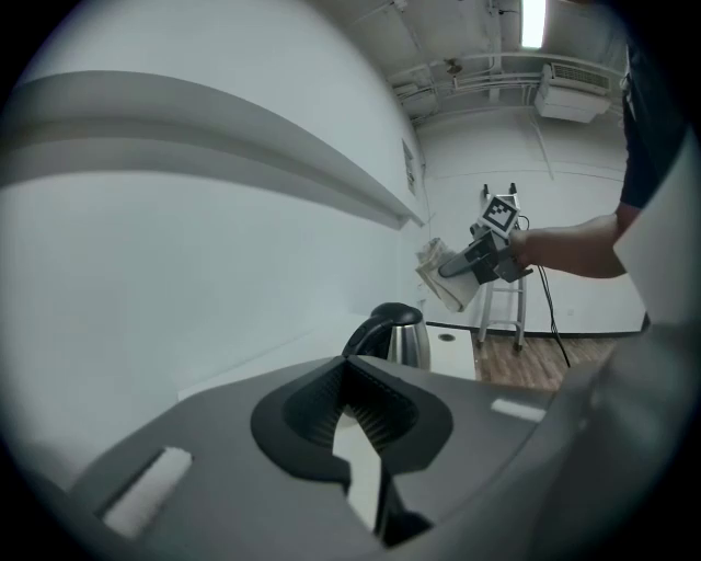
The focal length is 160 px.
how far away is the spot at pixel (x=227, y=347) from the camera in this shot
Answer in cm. 39 cm
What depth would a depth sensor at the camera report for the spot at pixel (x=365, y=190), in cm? 89 cm
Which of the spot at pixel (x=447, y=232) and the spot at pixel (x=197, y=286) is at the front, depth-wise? the spot at pixel (x=197, y=286)
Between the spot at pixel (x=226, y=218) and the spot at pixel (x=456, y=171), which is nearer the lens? the spot at pixel (x=226, y=218)
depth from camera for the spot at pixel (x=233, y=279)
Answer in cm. 41 cm
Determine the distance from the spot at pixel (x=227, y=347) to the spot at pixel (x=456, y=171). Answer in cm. 266 cm
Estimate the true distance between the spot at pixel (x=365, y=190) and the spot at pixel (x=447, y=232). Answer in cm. 149 cm
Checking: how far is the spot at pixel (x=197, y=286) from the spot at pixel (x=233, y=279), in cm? 10 cm
